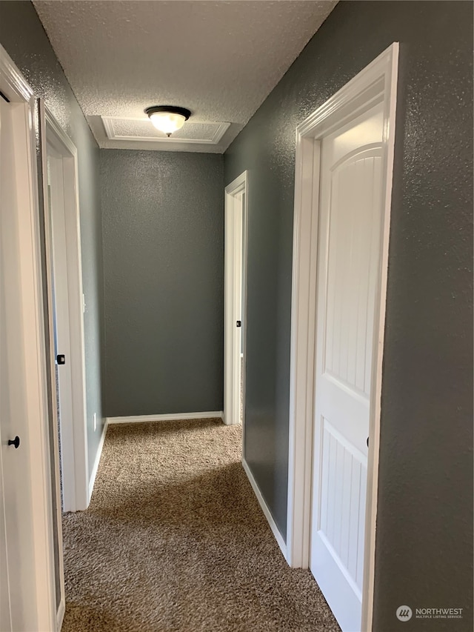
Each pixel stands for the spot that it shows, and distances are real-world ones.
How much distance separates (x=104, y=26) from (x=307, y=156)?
0.94 metres

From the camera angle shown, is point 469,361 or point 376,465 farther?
point 376,465

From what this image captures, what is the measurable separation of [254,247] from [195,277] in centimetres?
128

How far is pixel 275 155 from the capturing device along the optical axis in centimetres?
243

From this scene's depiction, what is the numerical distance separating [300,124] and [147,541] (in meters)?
2.21

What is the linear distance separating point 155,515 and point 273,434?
0.85m

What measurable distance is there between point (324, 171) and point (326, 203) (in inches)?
5.7

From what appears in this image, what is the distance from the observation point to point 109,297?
3.94 meters

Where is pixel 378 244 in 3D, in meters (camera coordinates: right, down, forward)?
(0.42, -0.21, 1.36)

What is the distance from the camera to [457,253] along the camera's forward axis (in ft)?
3.22

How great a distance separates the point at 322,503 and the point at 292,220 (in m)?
1.31

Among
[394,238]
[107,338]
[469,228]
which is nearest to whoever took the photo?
[469,228]

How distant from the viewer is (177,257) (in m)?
4.02

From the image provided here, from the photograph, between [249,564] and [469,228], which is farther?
[249,564]

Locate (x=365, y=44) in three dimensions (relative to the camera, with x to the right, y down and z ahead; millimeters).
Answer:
(394, -832, 1393)

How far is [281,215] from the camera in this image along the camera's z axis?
2.33 m

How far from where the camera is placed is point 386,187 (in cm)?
125

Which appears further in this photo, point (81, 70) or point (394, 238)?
point (81, 70)

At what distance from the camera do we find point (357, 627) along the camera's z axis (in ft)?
5.59

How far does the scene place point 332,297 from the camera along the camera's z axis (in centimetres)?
190

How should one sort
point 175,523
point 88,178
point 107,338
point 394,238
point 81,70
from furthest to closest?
1. point 107,338
2. point 88,178
3. point 175,523
4. point 81,70
5. point 394,238

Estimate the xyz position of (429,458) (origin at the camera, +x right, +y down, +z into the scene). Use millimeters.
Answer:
(464, 342, 1094)

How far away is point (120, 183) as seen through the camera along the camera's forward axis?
3836mm
